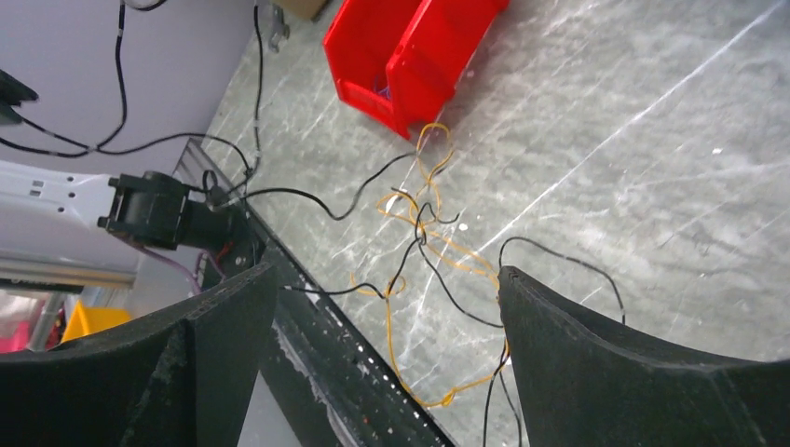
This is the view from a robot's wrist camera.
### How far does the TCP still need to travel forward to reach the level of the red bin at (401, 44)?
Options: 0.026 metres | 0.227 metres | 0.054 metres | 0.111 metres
0.227 metres

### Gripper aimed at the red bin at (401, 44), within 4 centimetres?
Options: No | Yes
Yes

